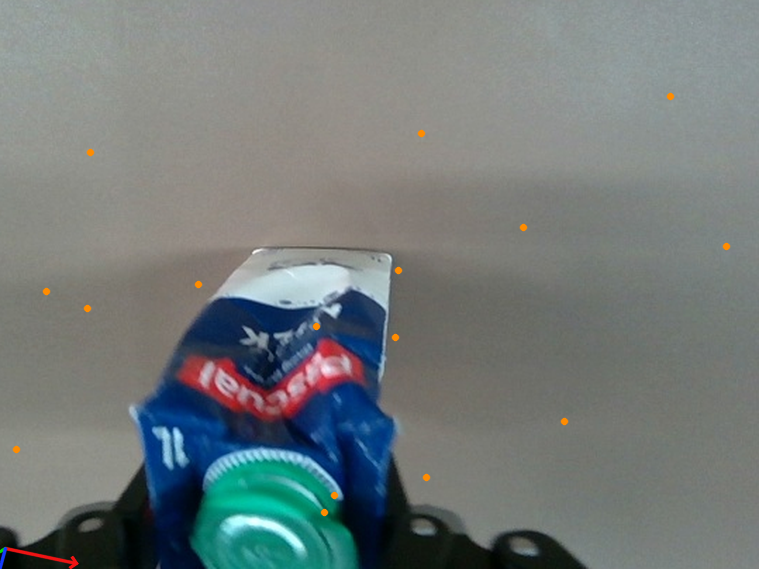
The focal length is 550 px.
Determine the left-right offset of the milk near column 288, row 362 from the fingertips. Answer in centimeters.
Right by 0.4 cm.
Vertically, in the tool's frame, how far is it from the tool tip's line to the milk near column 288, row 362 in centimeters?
Up by 4.1 cm.
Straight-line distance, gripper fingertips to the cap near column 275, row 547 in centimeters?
Roughly 5.8 cm.
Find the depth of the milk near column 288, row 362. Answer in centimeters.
Roughly 14.1 cm.
